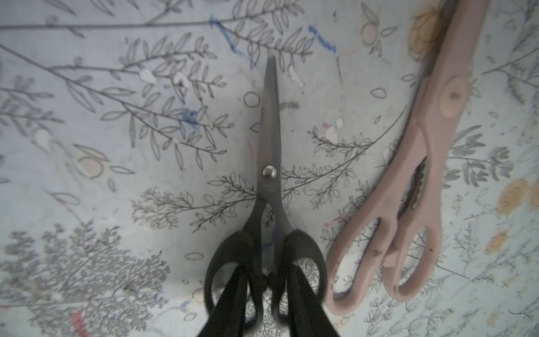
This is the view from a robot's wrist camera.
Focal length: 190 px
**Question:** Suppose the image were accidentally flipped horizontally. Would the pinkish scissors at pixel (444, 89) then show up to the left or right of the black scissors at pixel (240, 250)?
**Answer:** Left.

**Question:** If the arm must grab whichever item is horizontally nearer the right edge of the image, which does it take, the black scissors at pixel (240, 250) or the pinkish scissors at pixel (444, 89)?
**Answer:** The pinkish scissors.

